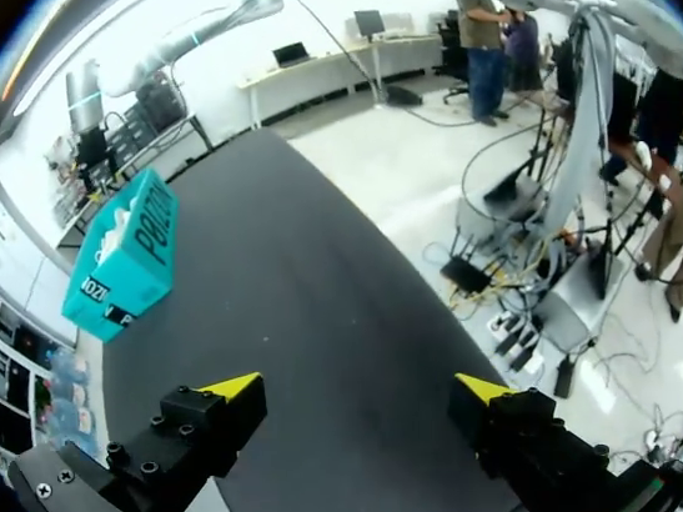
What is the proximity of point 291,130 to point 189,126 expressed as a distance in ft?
4.067

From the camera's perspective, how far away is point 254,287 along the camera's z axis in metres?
0.412

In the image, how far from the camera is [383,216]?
1574 millimetres

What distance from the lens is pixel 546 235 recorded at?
78.3 cm

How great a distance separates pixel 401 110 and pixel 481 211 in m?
2.173

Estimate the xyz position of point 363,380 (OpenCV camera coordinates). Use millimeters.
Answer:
(25, 146, 285)

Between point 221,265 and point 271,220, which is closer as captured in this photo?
point 221,265

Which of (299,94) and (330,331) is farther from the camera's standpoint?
(299,94)

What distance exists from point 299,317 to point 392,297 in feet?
0.434

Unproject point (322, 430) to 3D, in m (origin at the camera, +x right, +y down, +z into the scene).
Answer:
(-0.025, 0.200, 0.257)

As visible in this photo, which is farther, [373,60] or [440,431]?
[373,60]

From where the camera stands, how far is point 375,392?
0.895 feet

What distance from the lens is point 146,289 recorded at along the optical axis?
16.77 inches

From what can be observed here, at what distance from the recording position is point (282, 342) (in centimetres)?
34.0

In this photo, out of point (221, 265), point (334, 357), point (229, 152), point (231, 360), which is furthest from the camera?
point (229, 152)

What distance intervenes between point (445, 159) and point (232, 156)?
1625 mm

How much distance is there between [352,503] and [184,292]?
18.00 inches

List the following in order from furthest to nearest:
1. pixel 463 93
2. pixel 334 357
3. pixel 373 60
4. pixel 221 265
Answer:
pixel 373 60 → pixel 463 93 → pixel 221 265 → pixel 334 357

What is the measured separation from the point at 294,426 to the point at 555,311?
92.4 cm

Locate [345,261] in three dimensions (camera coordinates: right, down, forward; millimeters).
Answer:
(6, 8, 400)

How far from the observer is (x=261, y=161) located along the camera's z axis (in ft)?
2.275

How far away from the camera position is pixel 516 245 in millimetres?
964

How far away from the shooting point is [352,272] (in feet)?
1.259
